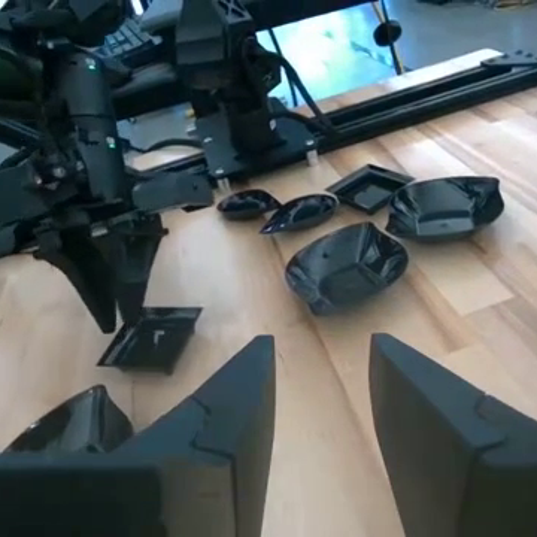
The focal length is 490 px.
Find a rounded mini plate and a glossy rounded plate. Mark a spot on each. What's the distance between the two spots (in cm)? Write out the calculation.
Rounded mini plate: pixel (308, 211), depth ≈ 46.1 cm
Glossy rounded plate: pixel (351, 263), depth ≈ 36.3 cm
Difference across the image ≈ 5.8 cm
Depth difference = 46.1 - 36.3 = 9.8 cm
Straight-line distance = sqrt(difference across the image^2 + depth difference^2) = sqrt(5.8^2 + 9.8^2) = 11.4 cm
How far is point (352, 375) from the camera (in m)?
0.31
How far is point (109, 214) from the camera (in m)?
0.32
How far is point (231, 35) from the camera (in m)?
0.48
